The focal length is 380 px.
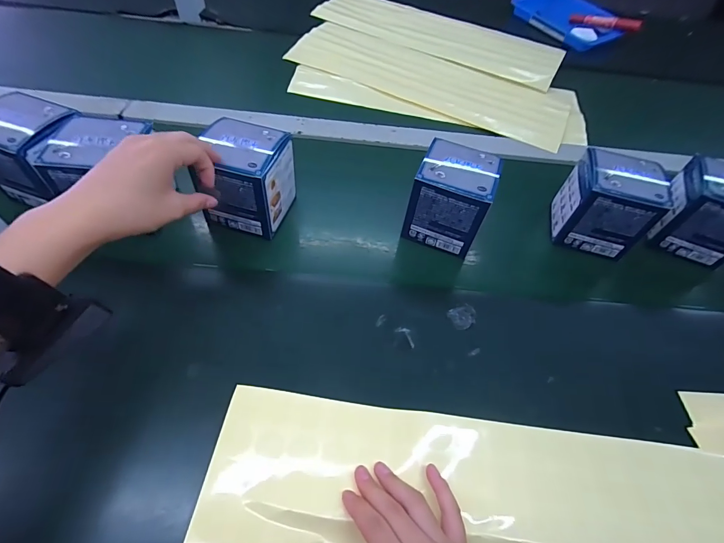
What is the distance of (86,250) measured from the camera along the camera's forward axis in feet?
0.849

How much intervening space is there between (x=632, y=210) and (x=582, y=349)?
6.77 inches

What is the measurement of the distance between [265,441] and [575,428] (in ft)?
1.242

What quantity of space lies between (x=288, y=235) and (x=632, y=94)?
70.2cm

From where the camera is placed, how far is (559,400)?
0.484 m

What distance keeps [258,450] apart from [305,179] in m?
0.388

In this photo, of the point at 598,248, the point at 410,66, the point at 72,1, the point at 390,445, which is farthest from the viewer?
the point at 72,1

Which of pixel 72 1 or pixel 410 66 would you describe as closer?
pixel 410 66

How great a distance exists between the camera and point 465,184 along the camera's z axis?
378mm

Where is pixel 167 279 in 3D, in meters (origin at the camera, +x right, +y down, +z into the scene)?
(-0.244, 0.010, 0.470)

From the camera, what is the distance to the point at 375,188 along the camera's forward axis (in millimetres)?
565

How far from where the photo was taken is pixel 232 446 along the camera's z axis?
0.303m

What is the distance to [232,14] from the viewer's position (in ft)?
2.408

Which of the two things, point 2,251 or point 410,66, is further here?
point 410,66

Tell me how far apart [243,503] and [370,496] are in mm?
94

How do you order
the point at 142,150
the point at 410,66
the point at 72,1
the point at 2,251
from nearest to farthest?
the point at 2,251
the point at 142,150
the point at 410,66
the point at 72,1

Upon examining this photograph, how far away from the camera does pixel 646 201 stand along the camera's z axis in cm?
38.9

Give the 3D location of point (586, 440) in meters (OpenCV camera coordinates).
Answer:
(0.188, 0.141, 0.317)

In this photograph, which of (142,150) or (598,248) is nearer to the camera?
(142,150)

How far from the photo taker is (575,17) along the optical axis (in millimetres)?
824

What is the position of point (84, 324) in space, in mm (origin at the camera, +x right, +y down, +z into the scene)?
(-203, 38, 276)

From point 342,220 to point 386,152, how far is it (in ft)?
0.396

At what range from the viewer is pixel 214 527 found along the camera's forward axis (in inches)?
10.66
